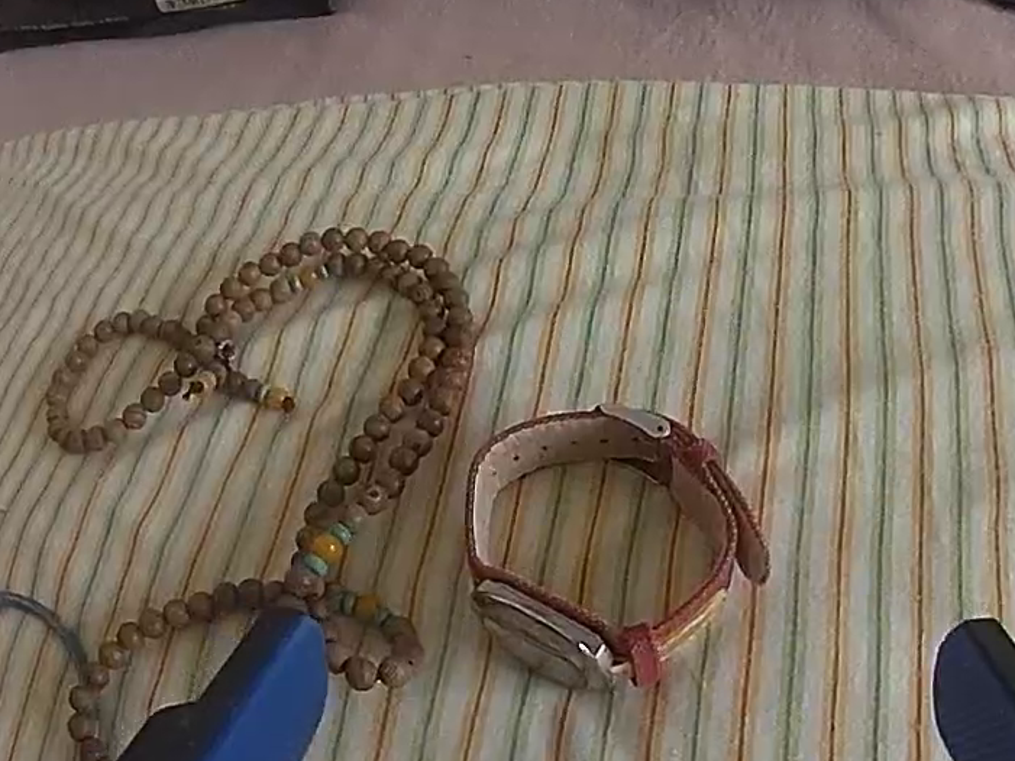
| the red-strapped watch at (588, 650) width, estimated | 6 cm. |
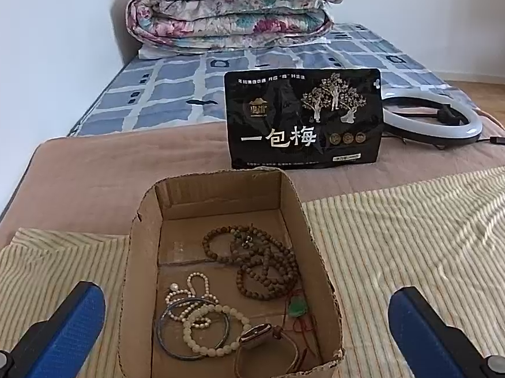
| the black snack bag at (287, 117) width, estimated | 15 cm. |
